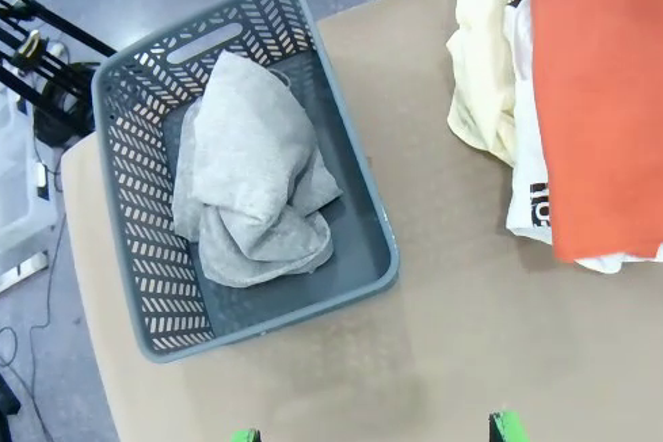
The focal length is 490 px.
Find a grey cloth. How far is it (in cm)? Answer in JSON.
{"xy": [255, 182], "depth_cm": 38.6}
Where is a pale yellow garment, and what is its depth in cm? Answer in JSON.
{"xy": [481, 107], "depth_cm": 42.4}
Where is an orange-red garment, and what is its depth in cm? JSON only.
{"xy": [641, 87], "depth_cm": 28.6}
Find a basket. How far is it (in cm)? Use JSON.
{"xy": [183, 313], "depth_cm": 45.4}
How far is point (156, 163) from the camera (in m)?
0.488
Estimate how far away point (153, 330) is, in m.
0.396
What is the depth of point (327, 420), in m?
0.472
